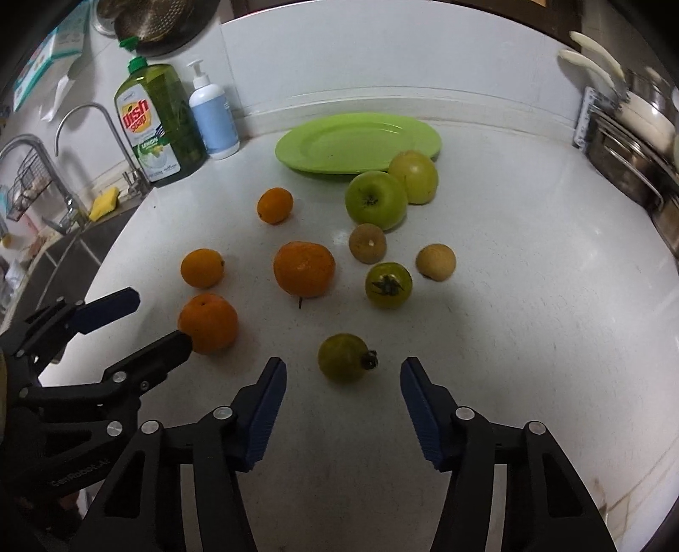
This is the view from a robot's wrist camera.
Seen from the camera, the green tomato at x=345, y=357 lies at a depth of 134 mm.
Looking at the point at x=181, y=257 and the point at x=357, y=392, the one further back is the point at x=181, y=257.
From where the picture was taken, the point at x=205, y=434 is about 62 mm away.
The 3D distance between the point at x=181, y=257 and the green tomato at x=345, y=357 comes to 207 mm.
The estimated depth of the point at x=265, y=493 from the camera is 112 mm.
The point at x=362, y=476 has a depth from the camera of 116 mm.
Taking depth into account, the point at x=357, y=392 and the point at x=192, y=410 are 113 mm apart.
